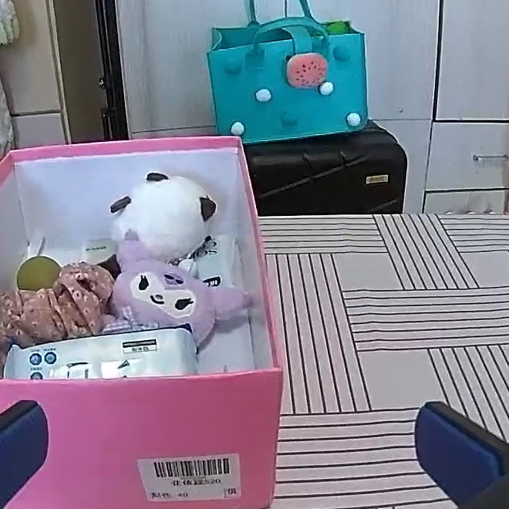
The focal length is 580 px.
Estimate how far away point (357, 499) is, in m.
0.308
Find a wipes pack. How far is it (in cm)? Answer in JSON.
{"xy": [99, 358], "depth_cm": 36.2}
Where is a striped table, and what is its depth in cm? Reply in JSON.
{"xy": [454, 322], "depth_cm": 44.0}
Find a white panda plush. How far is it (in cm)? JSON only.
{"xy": [161, 210], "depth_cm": 44.0}
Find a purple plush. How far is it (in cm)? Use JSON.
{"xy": [173, 291], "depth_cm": 40.5}
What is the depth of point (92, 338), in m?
0.369
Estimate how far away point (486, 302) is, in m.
0.459
